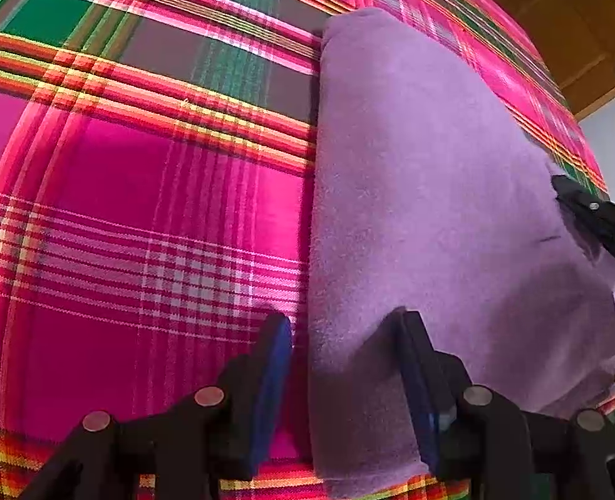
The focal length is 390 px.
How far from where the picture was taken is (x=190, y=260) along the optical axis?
0.429ft

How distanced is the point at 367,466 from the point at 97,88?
17.8 centimetres

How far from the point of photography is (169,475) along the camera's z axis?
6.0cm

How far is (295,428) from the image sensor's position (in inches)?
4.99

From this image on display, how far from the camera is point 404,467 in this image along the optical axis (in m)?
0.121

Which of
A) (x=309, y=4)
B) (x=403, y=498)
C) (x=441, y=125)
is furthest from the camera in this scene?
(x=309, y=4)

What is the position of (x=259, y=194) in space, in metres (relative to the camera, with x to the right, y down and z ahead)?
(-0.020, -0.022, 0.156)

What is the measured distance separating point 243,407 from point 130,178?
0.093 m

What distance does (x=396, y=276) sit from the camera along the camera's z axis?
142 millimetres

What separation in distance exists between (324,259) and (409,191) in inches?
1.86

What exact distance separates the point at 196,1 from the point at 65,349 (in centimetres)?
18.5

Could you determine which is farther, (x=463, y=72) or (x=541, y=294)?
(x=463, y=72)

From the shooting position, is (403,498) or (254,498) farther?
(403,498)

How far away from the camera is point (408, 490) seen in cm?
13.5

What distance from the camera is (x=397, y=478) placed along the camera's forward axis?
123 millimetres

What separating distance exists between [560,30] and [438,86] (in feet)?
4.633

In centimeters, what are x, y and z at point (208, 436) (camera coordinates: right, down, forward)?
(-2.2, 4.0, 7.4)

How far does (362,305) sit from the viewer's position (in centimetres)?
13.4

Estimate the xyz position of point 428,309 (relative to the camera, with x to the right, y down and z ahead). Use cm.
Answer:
(4.8, 2.4, 14.7)

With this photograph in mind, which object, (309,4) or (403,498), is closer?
(403,498)

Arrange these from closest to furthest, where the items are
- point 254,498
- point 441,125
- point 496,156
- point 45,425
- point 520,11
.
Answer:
point 45,425
point 254,498
point 441,125
point 496,156
point 520,11

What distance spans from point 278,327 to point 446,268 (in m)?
0.083

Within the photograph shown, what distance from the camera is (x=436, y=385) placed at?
86mm
